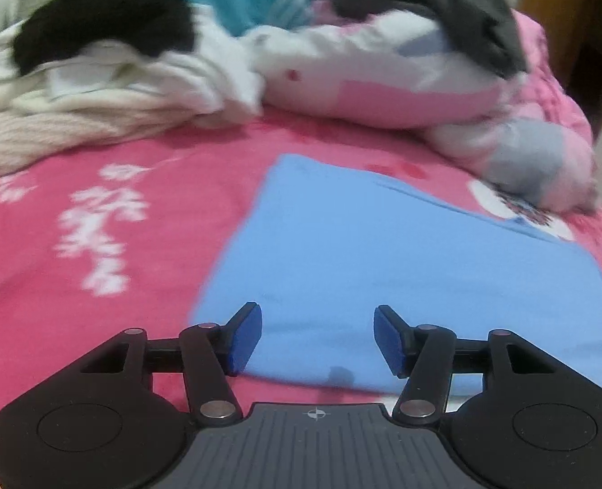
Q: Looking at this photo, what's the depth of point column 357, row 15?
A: 42.7 centimeters or so.
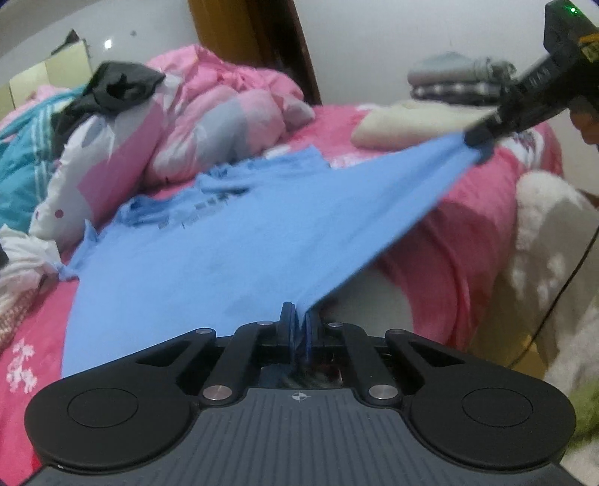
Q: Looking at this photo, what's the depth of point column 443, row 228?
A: 21.1 centimeters or so.
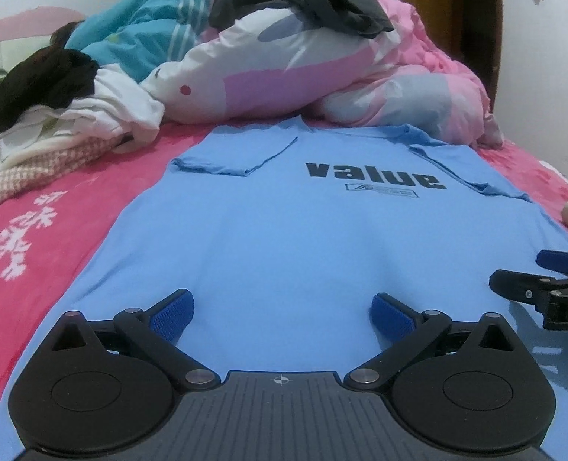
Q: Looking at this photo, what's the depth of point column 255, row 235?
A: 19.7 centimeters or so.
